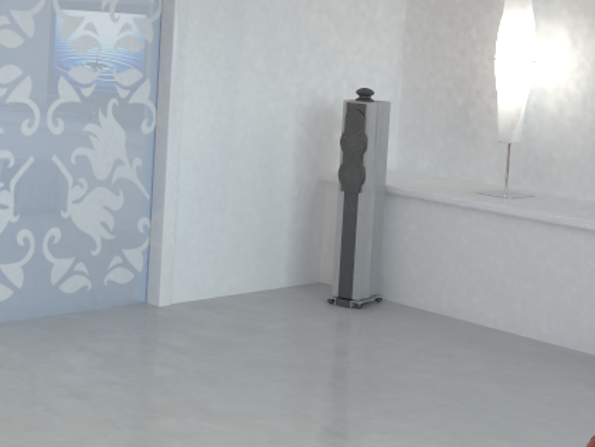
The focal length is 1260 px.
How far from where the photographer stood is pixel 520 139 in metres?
6.75

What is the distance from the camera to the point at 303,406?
16.7 ft

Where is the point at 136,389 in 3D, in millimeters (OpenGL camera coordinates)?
(-644, -661, -5216)

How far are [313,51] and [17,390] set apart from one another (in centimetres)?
286

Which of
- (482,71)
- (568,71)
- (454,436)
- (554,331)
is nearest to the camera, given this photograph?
(454,436)

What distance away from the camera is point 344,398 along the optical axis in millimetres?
5230

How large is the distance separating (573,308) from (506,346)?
38 centimetres

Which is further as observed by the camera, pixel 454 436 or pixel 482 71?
pixel 482 71

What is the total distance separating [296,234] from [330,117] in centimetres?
71

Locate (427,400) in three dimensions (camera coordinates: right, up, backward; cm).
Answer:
(54, -72, -524)

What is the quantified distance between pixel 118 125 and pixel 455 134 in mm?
2087

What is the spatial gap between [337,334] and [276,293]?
924 mm

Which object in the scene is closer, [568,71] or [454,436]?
[454,436]

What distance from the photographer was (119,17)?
633 centimetres

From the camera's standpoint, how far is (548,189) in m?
6.95

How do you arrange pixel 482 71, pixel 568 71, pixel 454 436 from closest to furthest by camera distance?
pixel 454 436 < pixel 568 71 < pixel 482 71

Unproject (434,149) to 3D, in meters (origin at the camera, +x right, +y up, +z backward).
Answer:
(0.82, 0.44, -7.54)

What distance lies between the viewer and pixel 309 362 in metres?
5.74

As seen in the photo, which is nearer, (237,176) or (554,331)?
(554,331)

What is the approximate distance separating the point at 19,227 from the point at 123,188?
61 centimetres

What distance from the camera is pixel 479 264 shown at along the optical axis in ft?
21.6

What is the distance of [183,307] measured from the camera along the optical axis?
6.68m

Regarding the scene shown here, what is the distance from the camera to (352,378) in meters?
5.52
